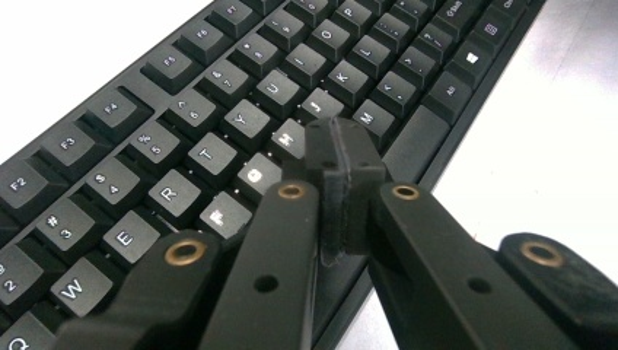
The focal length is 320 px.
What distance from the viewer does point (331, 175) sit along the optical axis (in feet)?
0.270

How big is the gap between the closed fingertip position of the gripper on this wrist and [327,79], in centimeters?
4.2

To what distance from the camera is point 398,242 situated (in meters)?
0.067

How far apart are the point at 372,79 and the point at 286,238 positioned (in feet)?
0.313

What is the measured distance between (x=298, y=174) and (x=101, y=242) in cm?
6.9

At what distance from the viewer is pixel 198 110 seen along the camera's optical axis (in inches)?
4.70

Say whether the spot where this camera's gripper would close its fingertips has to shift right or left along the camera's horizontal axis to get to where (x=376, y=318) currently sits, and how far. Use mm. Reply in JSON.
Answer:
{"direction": "right", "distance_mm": 20}

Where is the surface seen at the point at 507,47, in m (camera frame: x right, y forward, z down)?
(0.099, 0.156, -0.064)

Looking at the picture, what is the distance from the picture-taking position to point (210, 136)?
11.6cm

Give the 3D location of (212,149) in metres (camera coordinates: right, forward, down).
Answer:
(-0.035, 0.114, -0.009)

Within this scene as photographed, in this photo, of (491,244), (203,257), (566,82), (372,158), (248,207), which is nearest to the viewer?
(203,257)

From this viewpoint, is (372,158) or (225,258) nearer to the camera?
(225,258)

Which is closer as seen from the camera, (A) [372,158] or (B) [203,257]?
(B) [203,257]

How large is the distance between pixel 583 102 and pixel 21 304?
254 mm

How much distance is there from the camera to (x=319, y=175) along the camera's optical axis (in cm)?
8.3

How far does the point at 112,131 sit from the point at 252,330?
0.328 ft

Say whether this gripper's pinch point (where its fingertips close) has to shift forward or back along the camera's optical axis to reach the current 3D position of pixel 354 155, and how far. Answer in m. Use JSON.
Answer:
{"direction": "back", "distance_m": 0.020}

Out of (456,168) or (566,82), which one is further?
(566,82)

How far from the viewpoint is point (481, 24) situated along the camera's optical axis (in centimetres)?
15.5

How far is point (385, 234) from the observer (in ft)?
0.244

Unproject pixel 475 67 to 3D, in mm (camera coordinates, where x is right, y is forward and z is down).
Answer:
(76, 144, -49)

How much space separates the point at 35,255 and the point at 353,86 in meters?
0.124

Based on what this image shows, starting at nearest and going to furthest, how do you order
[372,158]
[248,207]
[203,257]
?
[203,257] → [372,158] → [248,207]

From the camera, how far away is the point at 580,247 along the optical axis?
0.446 feet

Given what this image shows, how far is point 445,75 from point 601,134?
3.68 inches

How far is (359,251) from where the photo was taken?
0.297 feet

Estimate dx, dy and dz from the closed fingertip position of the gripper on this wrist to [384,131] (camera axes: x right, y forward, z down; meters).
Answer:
(0.025, 0.018, -0.012)
